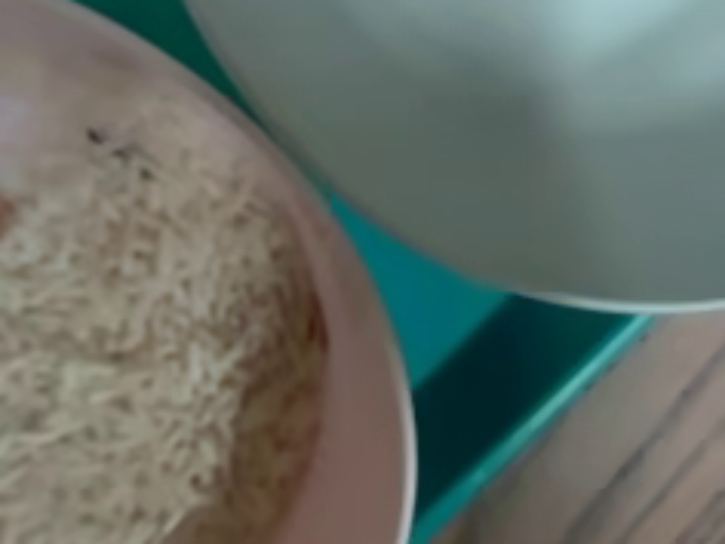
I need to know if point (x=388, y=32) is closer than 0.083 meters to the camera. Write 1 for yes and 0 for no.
0
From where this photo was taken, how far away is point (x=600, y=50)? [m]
Point (x=600, y=50) appears at a camera distance of 0.147 meters.
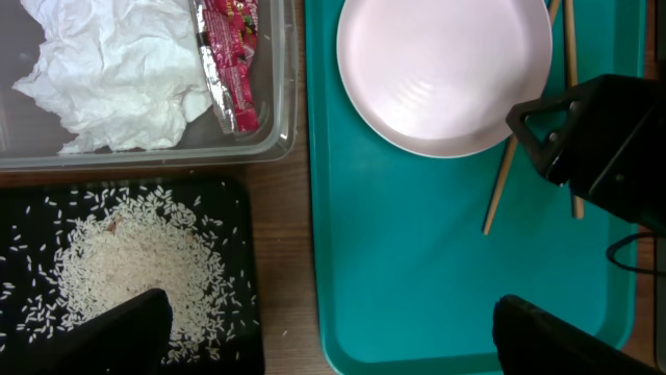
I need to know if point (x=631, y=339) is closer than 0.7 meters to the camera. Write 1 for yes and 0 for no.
1
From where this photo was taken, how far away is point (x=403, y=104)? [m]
Point (x=403, y=104) appears at a camera distance of 0.302 meters.
